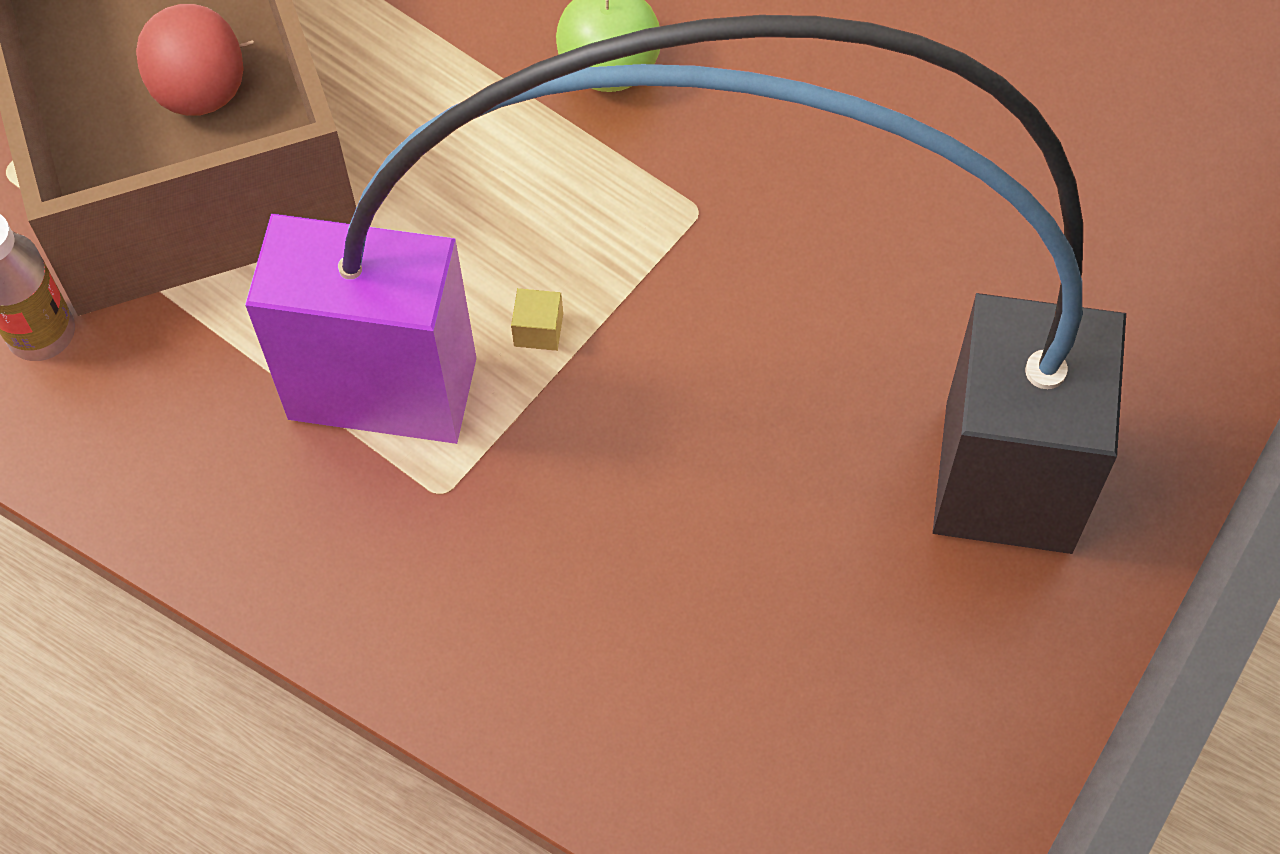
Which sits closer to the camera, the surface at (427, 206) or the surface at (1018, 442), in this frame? Looks like the surface at (1018, 442).
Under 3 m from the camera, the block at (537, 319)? Yes.
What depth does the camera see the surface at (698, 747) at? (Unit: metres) Maybe 1.24 m.
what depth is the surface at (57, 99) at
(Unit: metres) Somewhere near 1.45 m.
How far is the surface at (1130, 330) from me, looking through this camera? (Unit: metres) It's about 1.36 m away.
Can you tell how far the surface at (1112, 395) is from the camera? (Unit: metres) Approximately 1.17 m.
